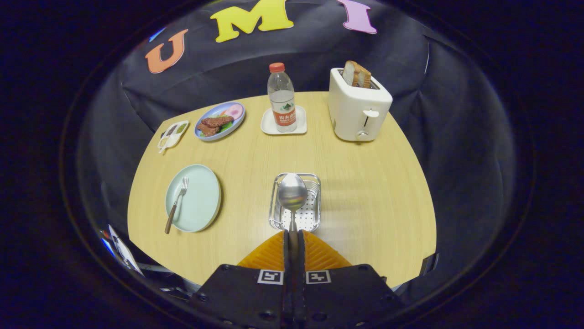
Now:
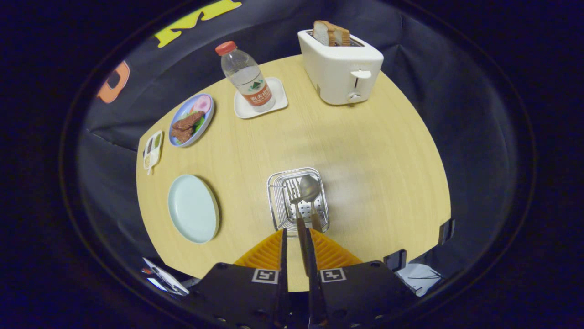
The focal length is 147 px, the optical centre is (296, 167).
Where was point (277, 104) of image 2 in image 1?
[297, 129]
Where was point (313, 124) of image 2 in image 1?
[323, 152]
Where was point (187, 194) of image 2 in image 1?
[194, 183]
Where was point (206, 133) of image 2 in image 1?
[230, 136]
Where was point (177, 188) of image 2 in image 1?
[184, 174]
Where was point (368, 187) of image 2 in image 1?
[359, 211]
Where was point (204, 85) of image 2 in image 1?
[240, 96]
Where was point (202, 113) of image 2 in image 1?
[232, 119]
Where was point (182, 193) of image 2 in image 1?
[189, 180]
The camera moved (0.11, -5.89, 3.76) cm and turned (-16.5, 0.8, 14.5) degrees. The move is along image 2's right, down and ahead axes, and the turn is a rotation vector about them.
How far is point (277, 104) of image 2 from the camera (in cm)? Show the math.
Match in image 1: (297, 129)
Lens distortion: too large to triangulate
Estimated depth ≈ 33.5 cm
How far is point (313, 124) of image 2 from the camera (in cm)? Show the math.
Match in image 1: (323, 152)
Lens distortion: too large to triangulate
Estimated depth ≈ 32.0 cm
